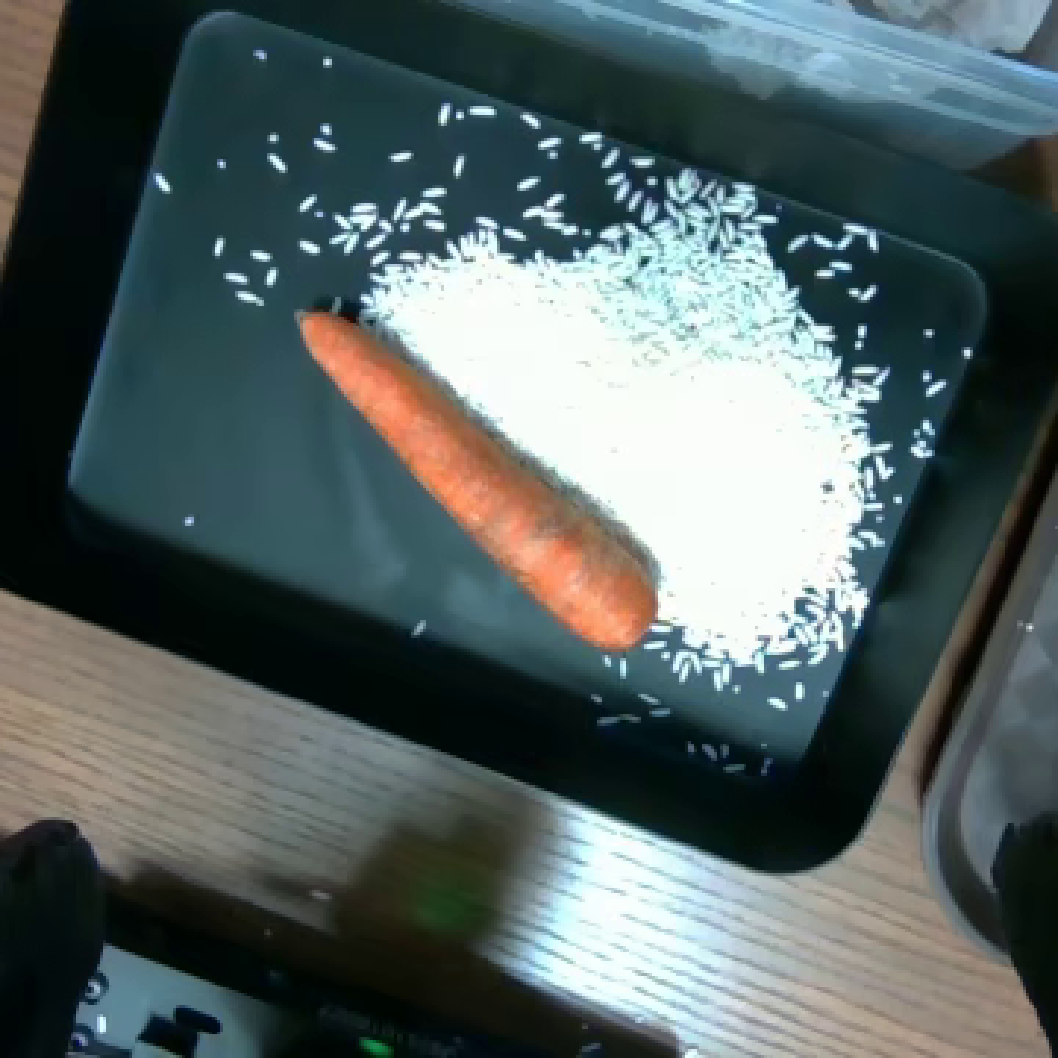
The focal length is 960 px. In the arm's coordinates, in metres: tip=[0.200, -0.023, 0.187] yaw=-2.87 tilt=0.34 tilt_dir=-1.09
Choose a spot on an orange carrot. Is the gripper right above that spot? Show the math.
Orange carrot: at (480, 477)
Going straight down, the gripper lands at: (583, 575)
Offset right in the image ≈ -0.030 m
Offset up in the image ≈ 0.027 m
Image right, in the arm's axes = (cos(yaw), sin(yaw)) = (cos(-2.87), sin(-2.87)) = (-0.963, -0.268)
Image up, in the arm's axes = (-sin(yaw), cos(yaw)) = (0.268, -0.963)
Move = offset right · image right + offset up · image up = -0.030 · (-0.963, -0.268) + 0.027 · (0.268, -0.963) = (0.036, -0.018) m
New position = tip + move = (0.200, -0.023) + (0.036, -0.018) = (0.236, -0.041) m
Distance to move = √(0.036² + (-0.018)²) = 0.040 m
Lined up (within 0.02 m)? 0.040 ≥ 0.02, so no
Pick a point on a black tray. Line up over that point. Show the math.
Black tray: at (30, 442)
Going straight down, the gripper lands at: (583, 575)
Offset right in the image ≈ -0.168 m
Offset up in the image ≈ 0.035 m
Image right, in the arm's axes = (cos(yaw), sin(yaw)) = (cos(-2.87), sin(-2.87)) = (-0.963, -0.268)
Image up, in the arm's axes = (-sin(yaw), cos(yaw)) = (0.268, -0.963)
Move = offset right · image right + offset up · image up = -0.168 · (-0.963, -0.268) + 0.035 · (0.268, -0.963) = (0.171, 0.011) m
New position = tip + move = (0.200, -0.023) + (0.171, 0.011) = (0.371, -0.012) m
Distance to move = √(0.171² + 0.011²) = 0.171 m
Lined up before moving (within 0.02 m)? 0.171 ≥ 0.02, so no
